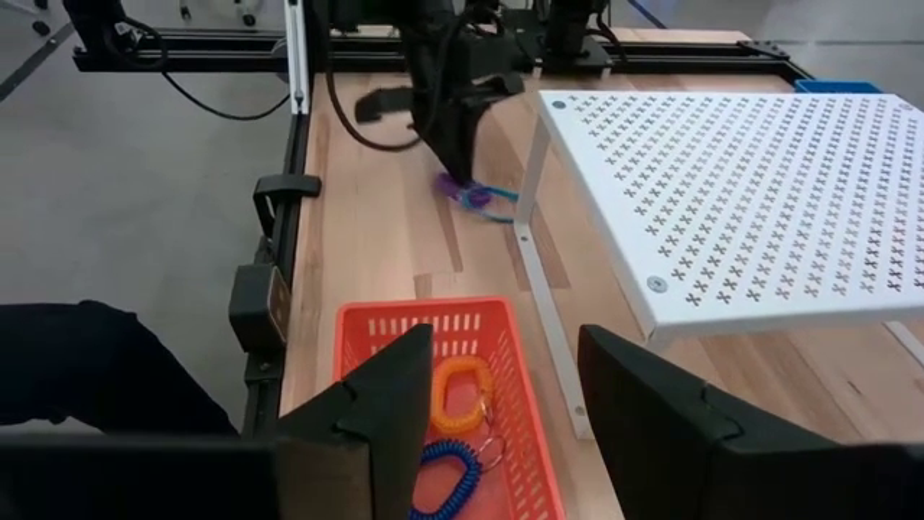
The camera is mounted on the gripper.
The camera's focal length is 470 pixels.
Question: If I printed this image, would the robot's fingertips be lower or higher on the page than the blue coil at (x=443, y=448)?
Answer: higher

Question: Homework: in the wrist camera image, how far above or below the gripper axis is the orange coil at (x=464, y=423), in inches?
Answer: down: 5.7 inches

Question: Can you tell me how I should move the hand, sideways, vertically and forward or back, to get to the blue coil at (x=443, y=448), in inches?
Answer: left: 0.9 inches, then down: 6.0 inches, then forward: 5.3 inches

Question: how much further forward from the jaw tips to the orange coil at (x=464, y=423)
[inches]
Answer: about 5.8 inches

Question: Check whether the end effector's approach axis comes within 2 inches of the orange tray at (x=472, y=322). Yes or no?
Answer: no

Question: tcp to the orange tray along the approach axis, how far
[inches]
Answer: about 7.5 inches

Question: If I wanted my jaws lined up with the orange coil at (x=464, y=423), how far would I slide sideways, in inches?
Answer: left: 0.4 inches

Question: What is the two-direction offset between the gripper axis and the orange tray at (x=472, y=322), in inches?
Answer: left: 0.1 inches, then down: 3.7 inches

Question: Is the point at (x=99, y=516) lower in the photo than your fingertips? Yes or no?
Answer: yes

